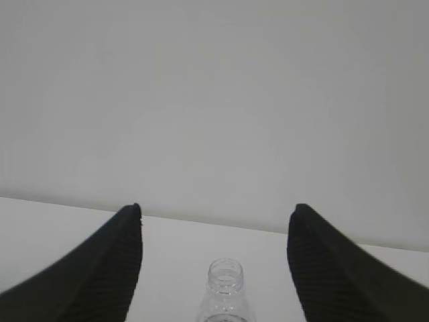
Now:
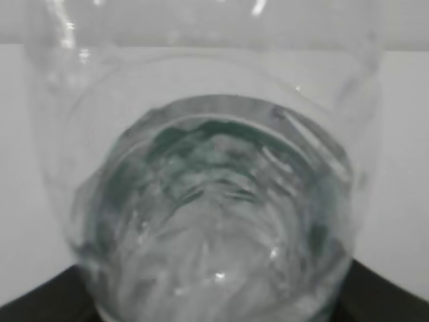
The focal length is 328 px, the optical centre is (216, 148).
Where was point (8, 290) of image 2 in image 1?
out of view
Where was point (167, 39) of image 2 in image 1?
[194, 215]
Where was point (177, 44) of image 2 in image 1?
[199, 219]
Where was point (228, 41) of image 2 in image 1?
[230, 220]
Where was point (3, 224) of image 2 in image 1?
out of view
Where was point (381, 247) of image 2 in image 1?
out of view
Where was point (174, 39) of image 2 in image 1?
[198, 216]
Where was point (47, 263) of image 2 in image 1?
out of view
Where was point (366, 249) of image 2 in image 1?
out of view
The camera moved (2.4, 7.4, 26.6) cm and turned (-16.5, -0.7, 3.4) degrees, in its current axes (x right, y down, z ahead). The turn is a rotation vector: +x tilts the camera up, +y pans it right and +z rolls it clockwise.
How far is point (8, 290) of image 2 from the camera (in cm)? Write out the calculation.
Same point in image 1: out of view, so can't triangulate
Depth by eye ~ 15.6 cm
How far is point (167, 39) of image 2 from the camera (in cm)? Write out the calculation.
Same point in image 1: (194, 215)
Lens distortion: small
Without the rotation = (194, 215) rotated by (16.5, 0.7, -3.4) degrees = (200, 121)
Shift in y = 121 - 39 = 82 px
Pixels from centre = 121 - 148 = -27 px
Depth = (focal length * move down - pixels from centre * move ahead) / shift = (328 * 7.4 - (-27) * 26.6) / 82 = (2427.2 - (-718.2)) / 82 = 3145.4 / 82 = 38.4 cm
